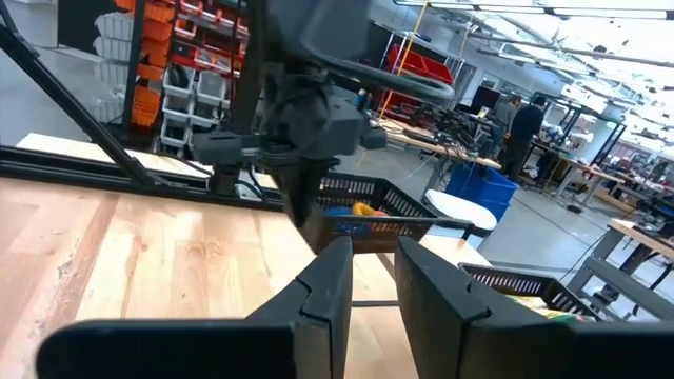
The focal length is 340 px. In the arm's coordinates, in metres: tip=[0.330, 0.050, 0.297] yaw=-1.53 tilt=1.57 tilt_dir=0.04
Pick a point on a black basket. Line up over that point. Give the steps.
Black basket: at (411, 224)
Where the gripper would land: below the picture
Error right in the picture ~ 0.098 m
Error up in the picture ~ 0.243 m
Picture right, in the arm's axes = (cos(yaw), sin(yaw)) = (cos(-1.53), sin(-1.53)) = (0.041, -0.999)
Picture up, in the arm's axes = (-sin(yaw), cos(yaw)) = (0.999, 0.041)
Move = error right * picture right + error up * picture up = 0.098 * (0.041, -0.999) + 0.243 * (0.999, 0.041) = (0.247, -0.088) m
New position = tip + move = (0.330, 0.050) + (0.247, -0.088) = (0.577, -0.038) m
Distance to move = sqrt(0.247**2 + (-0.088)**2) = 0.262 m
Already lined up (within 0.02 m)? 0.262 >= 0.02, so no
